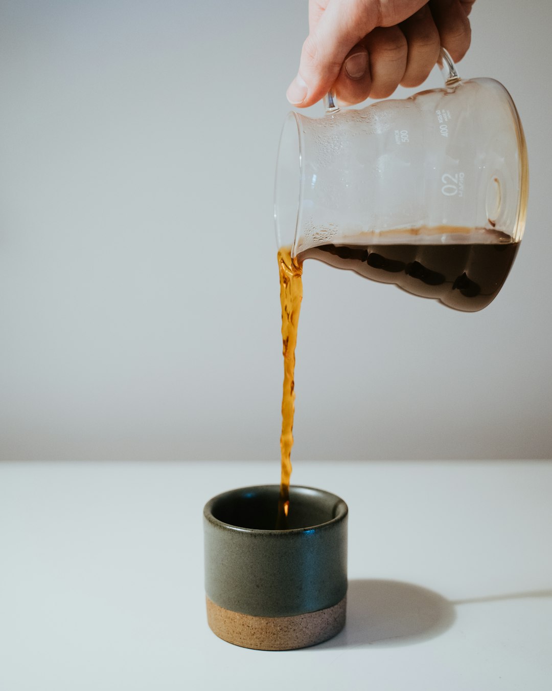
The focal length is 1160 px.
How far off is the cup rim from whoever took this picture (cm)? I'd say 64.4 cm.
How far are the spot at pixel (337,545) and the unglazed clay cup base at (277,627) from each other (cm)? ~5.6 cm
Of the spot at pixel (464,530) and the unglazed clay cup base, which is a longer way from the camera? The spot at pixel (464,530), by depth.
